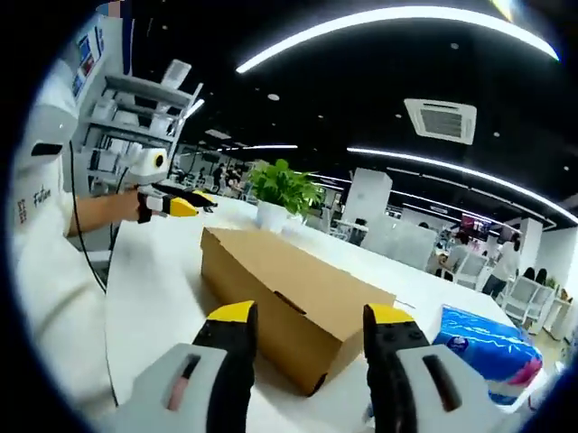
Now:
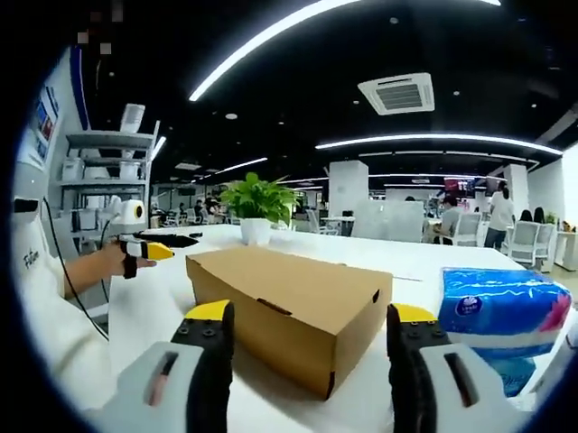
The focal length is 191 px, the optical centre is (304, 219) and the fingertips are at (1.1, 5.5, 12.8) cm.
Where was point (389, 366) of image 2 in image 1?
[367, 368]
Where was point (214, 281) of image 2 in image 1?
[228, 260]
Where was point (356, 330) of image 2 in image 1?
[354, 340]
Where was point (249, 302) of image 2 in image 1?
[262, 290]
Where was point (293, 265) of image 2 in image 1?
[307, 263]
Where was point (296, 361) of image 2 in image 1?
[294, 355]
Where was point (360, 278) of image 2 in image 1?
[364, 292]
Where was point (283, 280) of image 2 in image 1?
[297, 276]
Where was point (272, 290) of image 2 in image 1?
[285, 282]
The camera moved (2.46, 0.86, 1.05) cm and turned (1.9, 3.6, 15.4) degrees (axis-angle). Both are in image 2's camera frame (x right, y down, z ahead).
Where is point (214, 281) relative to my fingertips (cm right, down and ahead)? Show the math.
Match in image 1: (228, 260)
Lens distortion: too large to triangulate
Depth ~ 21.3 cm
Right of the camera ~ -11.4 cm
Down from the camera ~ 7.9 cm
Offset = (right, down, depth) - fingertips = (-11.4, 7.9, 21.3) - (1.1, 5.5, 12.8) = (-12.5, 2.4, 8.5) cm
Would the fingertips close on that exact spot? no
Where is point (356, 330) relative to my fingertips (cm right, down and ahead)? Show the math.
Match in image 1: (354, 340)
Lens distortion: too large to triangulate
Depth ~ 13.8 cm
Right of the camera ~ 4.4 cm
Down from the camera ~ 9.5 cm
Offset = (right, down, depth) - fingertips = (4.4, 9.5, 13.8) - (1.1, 5.5, 12.8) = (3.3, 4.0, 1.0) cm
Would the fingertips close on that exact spot? no
